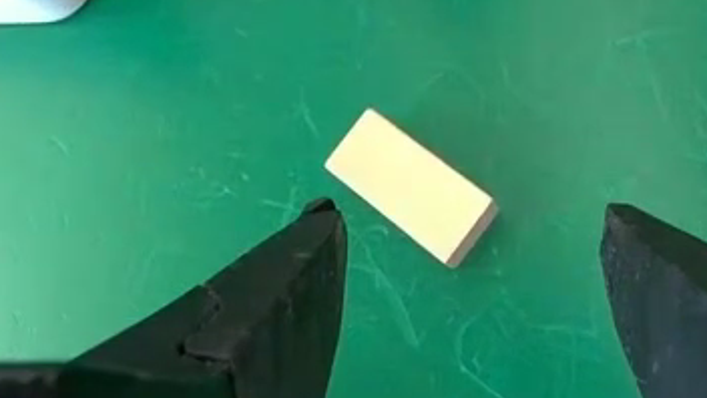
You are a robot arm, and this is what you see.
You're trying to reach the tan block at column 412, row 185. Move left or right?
left

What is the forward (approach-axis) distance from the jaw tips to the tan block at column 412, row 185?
12.2 centimetres

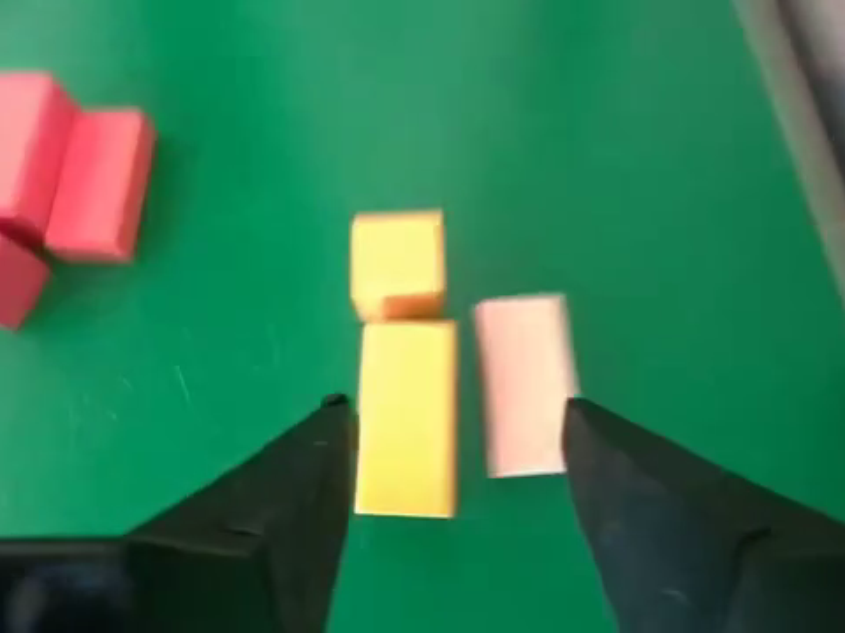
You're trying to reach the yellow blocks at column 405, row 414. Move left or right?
left

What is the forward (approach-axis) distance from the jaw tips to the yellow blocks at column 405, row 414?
5.7 centimetres

